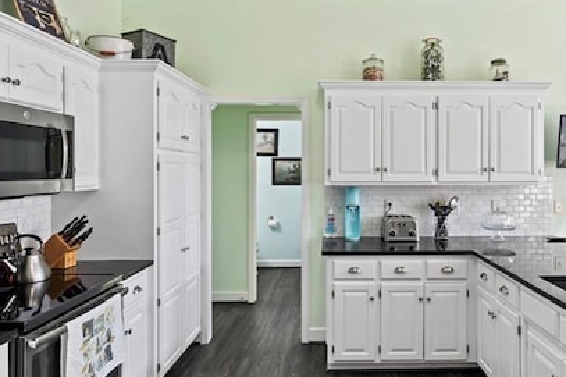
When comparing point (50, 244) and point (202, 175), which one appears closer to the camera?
point (50, 244)

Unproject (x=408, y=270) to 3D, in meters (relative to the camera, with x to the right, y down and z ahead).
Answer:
(0.92, 0.60, 3.38)

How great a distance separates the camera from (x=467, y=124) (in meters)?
3.62

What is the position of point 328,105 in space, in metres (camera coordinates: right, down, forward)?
(0.38, -0.67, 3.74)

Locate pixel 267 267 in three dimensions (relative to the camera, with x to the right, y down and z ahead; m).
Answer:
(-0.21, 1.23, 7.45)

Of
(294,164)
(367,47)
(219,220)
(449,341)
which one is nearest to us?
(449,341)

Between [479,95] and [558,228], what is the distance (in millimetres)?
1434

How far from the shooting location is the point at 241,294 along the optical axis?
5.54 meters

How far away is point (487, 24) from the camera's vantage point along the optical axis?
3920mm

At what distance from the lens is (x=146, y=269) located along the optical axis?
3.16 m

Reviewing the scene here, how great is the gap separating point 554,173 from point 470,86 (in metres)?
1.15

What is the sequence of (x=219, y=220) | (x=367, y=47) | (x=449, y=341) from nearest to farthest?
(x=449, y=341)
(x=367, y=47)
(x=219, y=220)

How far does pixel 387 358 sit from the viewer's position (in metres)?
3.42

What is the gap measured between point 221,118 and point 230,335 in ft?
7.84

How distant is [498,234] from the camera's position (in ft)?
12.6

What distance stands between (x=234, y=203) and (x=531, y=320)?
144 inches

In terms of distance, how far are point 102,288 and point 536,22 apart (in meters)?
3.92

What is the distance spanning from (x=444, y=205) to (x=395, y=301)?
3.33ft

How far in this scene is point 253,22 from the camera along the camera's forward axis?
4134 millimetres

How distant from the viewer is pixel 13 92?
2436 mm

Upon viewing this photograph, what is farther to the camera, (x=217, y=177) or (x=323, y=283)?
(x=217, y=177)

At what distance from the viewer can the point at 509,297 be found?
8.71 ft
